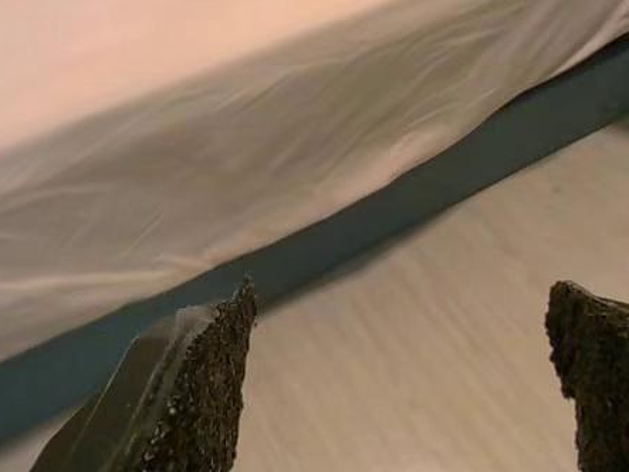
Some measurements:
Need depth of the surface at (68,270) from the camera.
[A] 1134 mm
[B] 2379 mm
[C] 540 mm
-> [C] 540 mm
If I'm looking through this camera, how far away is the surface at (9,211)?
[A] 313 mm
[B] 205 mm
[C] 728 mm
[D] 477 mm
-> [D] 477 mm
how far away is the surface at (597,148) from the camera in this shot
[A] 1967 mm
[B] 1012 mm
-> [B] 1012 mm
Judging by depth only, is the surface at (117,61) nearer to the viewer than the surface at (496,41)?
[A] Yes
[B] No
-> [A] Yes
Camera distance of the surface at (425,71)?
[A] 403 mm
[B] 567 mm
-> [B] 567 mm
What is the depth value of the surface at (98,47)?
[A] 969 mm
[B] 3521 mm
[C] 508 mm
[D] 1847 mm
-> [C] 508 mm
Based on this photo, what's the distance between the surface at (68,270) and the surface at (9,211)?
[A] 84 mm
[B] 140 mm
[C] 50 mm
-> [A] 84 mm
